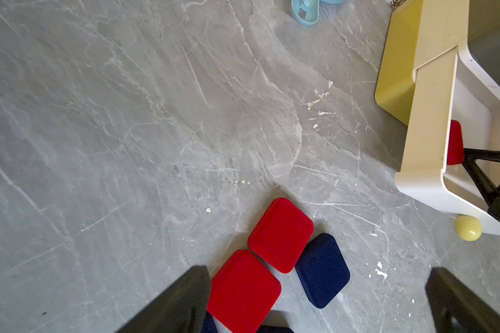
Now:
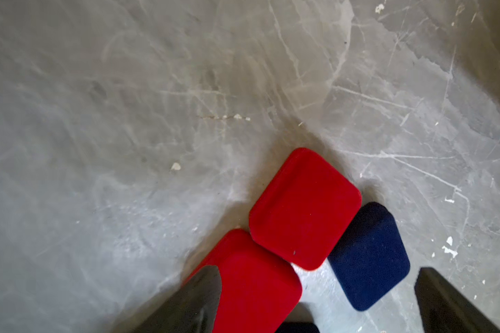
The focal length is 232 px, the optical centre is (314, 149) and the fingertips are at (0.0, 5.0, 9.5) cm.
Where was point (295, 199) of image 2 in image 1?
[276, 224]
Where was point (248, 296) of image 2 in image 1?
[248, 289]
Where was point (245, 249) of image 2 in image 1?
[244, 260]
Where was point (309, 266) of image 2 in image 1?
[285, 269]
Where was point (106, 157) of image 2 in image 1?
[173, 204]
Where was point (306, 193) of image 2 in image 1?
[281, 221]
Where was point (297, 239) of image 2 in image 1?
[277, 249]
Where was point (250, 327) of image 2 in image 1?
[248, 314]
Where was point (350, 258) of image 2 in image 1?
[309, 264]
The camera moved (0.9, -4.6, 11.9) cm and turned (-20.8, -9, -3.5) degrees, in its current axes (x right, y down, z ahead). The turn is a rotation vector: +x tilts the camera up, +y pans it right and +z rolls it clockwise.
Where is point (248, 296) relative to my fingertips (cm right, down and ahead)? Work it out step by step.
In image 1: (248, 289)
Lens distortion: small
Corrected for the turn = (248, 289) rotated by (20.8, 9, 3.5) degrees = (287, 186)
Disparity in y = 186 - 296 = -110 px
Pixels from centre = 186 - 149 = 37 px
Depth = (focal length · move down - pixels from centre · move ahead) / disparity = (232 · (-4.6) - 37 · 11.9) / (-110) = (-1067.2 - 440.3) / (-110) = -1507.5 / (-110) = 13.7 cm
Right of the camera ≈ -3.9 cm
Down from the camera ≈ 8.2 cm
From the fingertips = (right, down, depth) - fingertips = (-3.9, 8.2, 13.7) - (0.0, 5.0, 9.5) = (-3.9, 3.2, 4.2) cm
If I closed now, would that point be between the fingertips? no
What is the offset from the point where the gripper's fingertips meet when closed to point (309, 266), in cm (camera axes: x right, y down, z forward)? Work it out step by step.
In image 1: (285, 269)
Lens distortion: small
Corrected for the turn = (285, 269) rotated by (20.8, 9, 3.5) degrees = (319, 174)
Disparity in y = 174 - 266 = -92 px
Pixels from centre = 174 - 149 = 25 px
Depth = (focal length · move down - pixels from centre · move ahead) / disparity = (232 · (-4.6) - 25 · 11.9) / (-92) = (-1067.2 - 297.5) / (-92) = -1364.7 / (-92) = 14.8 cm
Right of the camera ≈ -0.3 cm
Down from the camera ≈ 7.1 cm
From the fingertips = (right, down, depth) - fingertips = (-0.3, 7.1, 14.8) - (0.0, 5.0, 9.5) = (-0.3, 2.1, 5.3) cm
If I closed now, would that point be between the fingertips? no
